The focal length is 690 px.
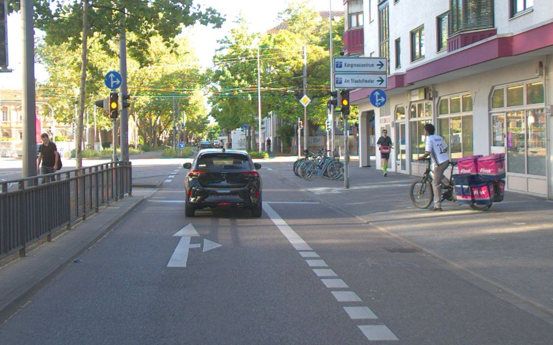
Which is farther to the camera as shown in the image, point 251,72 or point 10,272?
point 251,72

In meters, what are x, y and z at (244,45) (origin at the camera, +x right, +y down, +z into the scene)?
(-3.18, -11.94, 67.50)

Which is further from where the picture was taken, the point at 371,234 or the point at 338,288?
the point at 371,234

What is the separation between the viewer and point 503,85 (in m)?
20.2

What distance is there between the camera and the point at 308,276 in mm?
8369

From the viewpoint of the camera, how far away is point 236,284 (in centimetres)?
779

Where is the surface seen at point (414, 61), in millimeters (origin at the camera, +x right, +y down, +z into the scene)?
(5685, -4369, 28660)

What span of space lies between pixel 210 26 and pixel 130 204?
4.64m

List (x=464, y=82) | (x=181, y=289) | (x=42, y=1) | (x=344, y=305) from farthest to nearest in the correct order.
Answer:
1. (x=464, y=82)
2. (x=42, y=1)
3. (x=181, y=289)
4. (x=344, y=305)

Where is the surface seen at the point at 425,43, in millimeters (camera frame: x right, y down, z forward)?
(5740, -4743, 26758)

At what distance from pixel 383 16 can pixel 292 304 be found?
92.8 feet

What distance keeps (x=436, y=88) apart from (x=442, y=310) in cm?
2000

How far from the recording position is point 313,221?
14592 millimetres

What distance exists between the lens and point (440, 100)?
2559cm

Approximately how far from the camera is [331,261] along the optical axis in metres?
9.54

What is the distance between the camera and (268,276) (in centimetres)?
830

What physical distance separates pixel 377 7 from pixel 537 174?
699 inches

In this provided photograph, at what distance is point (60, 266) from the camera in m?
8.29

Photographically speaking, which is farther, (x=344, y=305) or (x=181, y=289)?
(x=181, y=289)

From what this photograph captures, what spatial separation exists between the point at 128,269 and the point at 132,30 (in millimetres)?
8738

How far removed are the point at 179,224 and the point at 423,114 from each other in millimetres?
20584

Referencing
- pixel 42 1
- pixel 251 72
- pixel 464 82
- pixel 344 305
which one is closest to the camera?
pixel 344 305

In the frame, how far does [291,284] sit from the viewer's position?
25.7ft
